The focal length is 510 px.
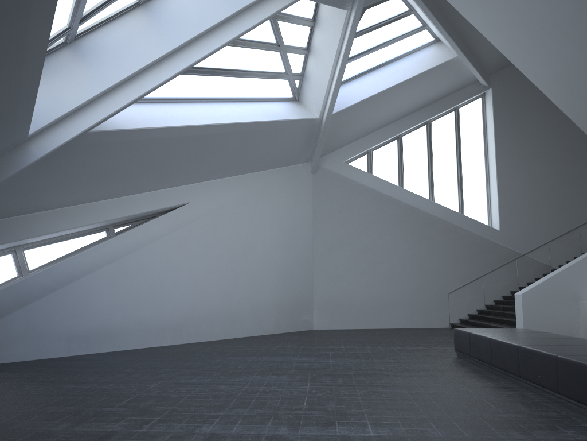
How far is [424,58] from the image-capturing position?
1846 centimetres

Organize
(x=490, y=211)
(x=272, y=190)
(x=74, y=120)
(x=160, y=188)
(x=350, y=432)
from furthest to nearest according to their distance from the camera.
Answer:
(x=490, y=211)
(x=272, y=190)
(x=160, y=188)
(x=74, y=120)
(x=350, y=432)

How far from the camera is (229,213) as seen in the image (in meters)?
14.6

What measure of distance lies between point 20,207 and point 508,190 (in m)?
17.4

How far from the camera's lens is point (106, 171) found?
36.5ft

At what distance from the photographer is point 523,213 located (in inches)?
800

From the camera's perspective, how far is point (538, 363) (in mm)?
6402

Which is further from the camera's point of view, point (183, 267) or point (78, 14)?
point (183, 267)

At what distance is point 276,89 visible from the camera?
1579 centimetres

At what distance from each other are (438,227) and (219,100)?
9955 mm

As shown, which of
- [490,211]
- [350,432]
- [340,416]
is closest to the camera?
[350,432]

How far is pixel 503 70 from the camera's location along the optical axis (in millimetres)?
21017

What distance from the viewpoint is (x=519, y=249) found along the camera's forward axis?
2004 cm

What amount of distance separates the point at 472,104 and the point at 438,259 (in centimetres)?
689

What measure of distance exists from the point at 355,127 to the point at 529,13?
8.21m

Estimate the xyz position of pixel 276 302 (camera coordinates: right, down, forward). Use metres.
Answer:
(-0.54, 2.60, 16.17)

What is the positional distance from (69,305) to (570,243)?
18.8 m

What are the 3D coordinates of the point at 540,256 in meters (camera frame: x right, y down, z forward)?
(9.81, 1.45, 20.20)

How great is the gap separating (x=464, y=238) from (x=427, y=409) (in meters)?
14.9

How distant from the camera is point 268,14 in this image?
11013 millimetres

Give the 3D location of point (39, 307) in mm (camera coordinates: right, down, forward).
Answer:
(-4948, 1694, 9916)

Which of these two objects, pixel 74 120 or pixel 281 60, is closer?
pixel 74 120
